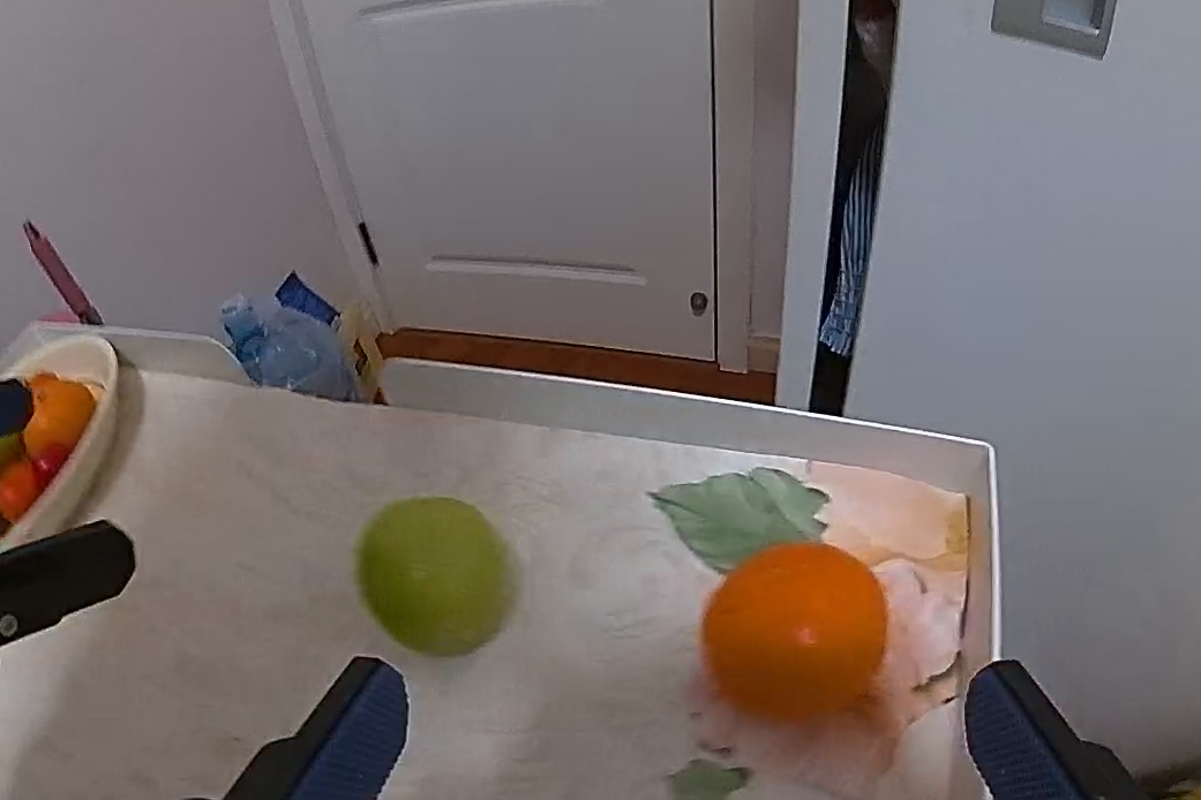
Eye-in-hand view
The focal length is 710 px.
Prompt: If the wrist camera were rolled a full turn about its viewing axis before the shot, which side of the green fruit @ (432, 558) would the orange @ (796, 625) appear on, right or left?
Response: right

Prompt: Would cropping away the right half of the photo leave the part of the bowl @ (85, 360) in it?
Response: yes

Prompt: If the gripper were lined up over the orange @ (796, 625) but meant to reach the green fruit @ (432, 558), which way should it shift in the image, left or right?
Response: left

